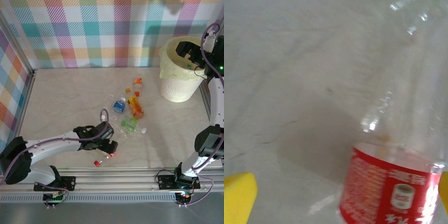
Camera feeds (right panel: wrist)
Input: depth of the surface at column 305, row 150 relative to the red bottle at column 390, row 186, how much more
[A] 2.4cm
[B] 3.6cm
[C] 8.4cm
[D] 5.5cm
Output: D
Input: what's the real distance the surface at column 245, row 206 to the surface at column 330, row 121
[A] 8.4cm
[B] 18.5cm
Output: A
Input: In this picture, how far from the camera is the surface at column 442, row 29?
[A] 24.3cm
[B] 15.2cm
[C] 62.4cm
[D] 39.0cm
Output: B
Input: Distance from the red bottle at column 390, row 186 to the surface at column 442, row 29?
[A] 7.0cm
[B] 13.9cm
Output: B
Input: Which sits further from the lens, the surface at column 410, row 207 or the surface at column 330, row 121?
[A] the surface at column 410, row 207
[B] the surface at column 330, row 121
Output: B
